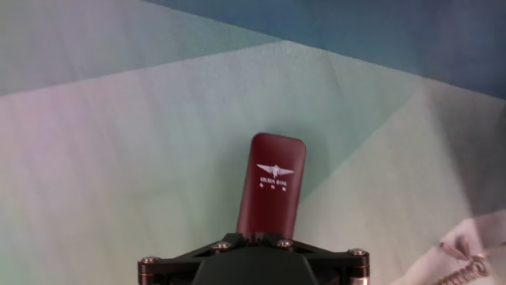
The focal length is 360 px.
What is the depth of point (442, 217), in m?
0.343
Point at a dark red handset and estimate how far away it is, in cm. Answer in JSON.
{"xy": [271, 193], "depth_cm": 29.9}
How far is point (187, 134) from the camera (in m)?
0.326
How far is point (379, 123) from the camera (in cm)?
33.3
